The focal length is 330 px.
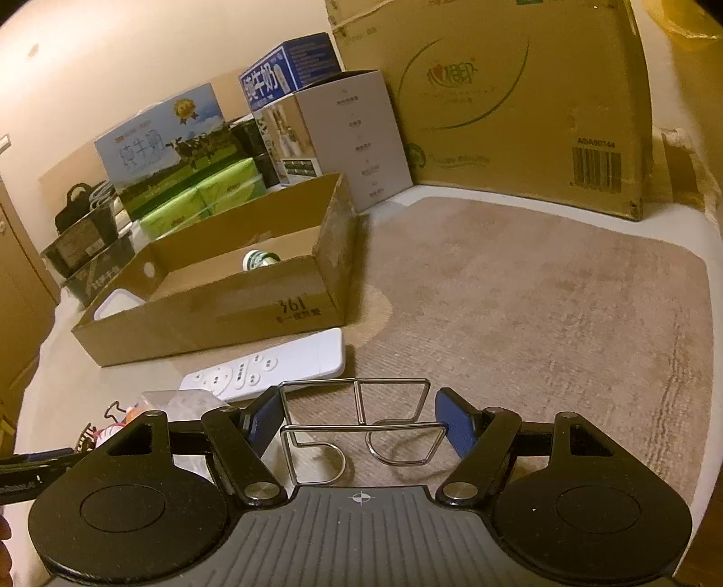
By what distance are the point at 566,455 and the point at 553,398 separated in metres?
0.114

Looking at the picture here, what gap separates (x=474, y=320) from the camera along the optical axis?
0.226 metres

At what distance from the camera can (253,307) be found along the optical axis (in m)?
0.257

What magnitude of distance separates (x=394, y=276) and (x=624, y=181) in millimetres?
255

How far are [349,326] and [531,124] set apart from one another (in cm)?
28.1

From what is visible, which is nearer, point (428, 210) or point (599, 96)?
point (599, 96)

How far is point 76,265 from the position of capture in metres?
0.521

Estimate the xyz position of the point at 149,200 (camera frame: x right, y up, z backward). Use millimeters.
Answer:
(-431, 229, -567)

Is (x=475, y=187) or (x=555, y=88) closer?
(x=555, y=88)

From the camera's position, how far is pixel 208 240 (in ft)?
1.496

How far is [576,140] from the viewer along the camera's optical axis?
254 mm

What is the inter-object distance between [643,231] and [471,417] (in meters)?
0.300

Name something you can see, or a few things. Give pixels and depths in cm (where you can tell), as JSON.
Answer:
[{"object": "small green-capped bottle", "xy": [260, 260]}, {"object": "large carton", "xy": [520, 104], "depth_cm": 27.5}, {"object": "bent wire holder", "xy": [362, 407]}]

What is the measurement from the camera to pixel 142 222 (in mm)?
523

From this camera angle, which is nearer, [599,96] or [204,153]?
[599,96]

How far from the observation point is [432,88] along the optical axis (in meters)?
0.340

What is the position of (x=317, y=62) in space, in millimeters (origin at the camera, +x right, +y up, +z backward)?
(-70, 406, -437)

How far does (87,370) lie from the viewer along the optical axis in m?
0.348
